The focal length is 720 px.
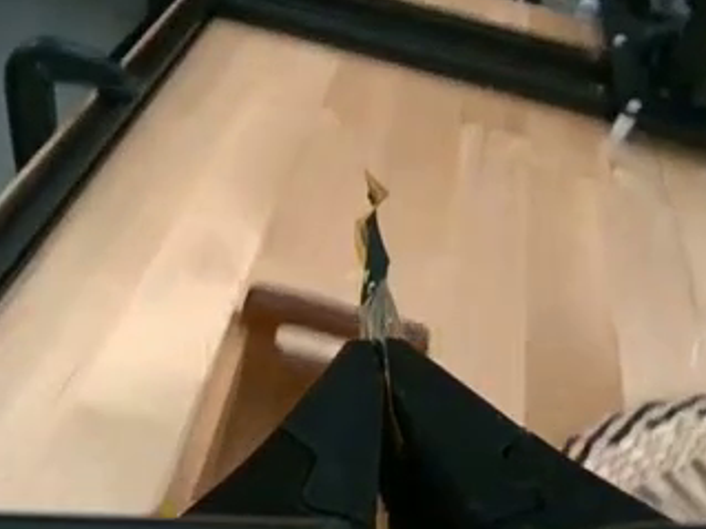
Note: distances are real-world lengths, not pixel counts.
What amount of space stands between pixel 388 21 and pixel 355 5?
29 mm

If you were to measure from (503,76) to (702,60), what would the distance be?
0.129 meters

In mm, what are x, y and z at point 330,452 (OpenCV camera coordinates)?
(-2, 18, 70)

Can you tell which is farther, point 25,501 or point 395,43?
point 395,43

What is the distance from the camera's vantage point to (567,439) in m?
0.326

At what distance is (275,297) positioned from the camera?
0.864 feet

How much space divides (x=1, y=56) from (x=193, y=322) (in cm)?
176.9

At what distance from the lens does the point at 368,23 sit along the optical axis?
0.540 m

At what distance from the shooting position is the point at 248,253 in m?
0.361

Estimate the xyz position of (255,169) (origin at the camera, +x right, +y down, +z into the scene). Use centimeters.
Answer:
(-5.7, -5.5, 40.9)

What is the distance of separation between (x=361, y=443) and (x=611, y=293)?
14.01 inches

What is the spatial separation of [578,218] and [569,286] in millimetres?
63

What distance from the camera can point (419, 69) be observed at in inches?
20.71

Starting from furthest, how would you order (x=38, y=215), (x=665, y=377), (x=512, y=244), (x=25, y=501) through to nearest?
(x=512, y=244)
(x=665, y=377)
(x=38, y=215)
(x=25, y=501)

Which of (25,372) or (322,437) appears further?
(25,372)

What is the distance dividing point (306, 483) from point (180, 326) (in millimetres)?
267

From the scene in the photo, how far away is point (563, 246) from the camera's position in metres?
0.420

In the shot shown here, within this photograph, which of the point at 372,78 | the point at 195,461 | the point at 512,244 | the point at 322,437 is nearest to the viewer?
the point at 322,437

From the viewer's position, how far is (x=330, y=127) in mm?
453

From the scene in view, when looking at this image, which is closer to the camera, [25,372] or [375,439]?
[375,439]

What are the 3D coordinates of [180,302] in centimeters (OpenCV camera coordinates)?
(-8.1, 1.8, 33.0)

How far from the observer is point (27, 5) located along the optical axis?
1.976 metres

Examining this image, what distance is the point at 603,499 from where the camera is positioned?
6.3cm
